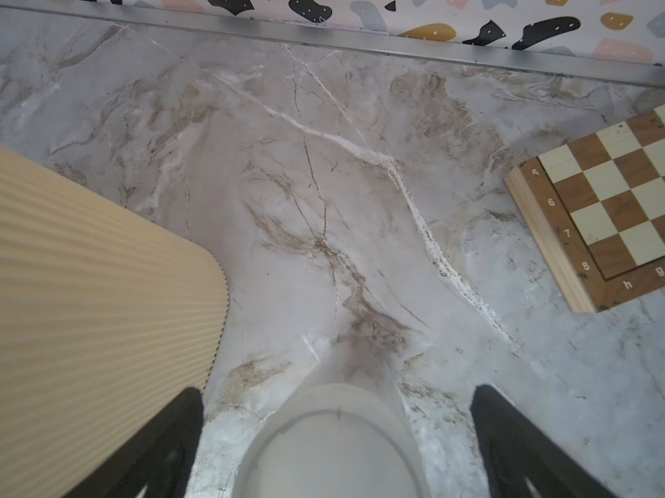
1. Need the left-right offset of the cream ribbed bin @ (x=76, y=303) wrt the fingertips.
10.6 centimeters left
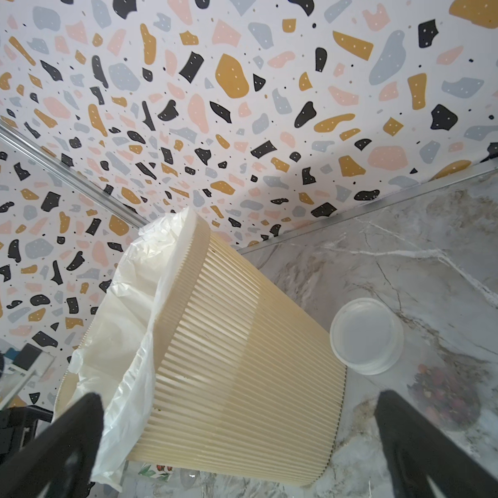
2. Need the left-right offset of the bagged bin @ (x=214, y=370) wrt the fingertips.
2.6 centimeters left
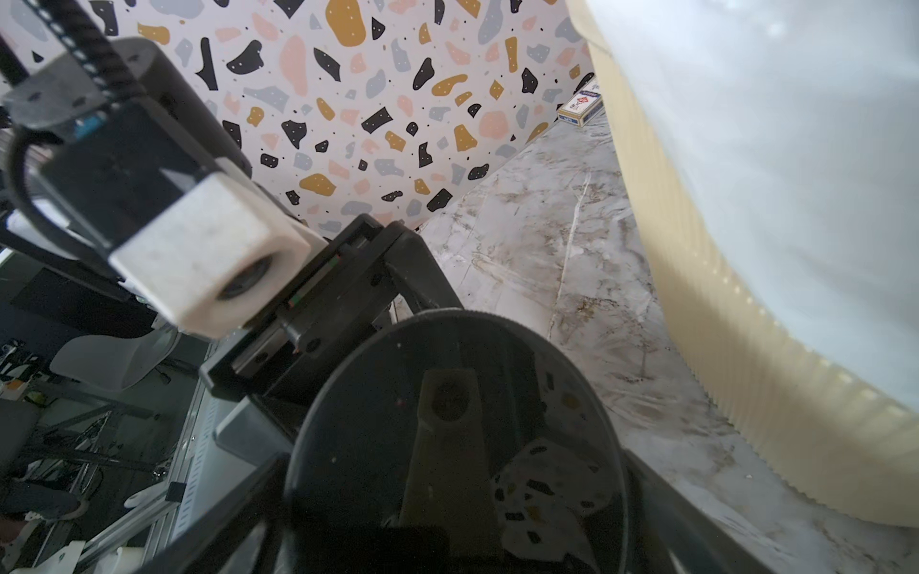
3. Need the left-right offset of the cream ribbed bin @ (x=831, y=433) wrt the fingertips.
15.4 centimeters right
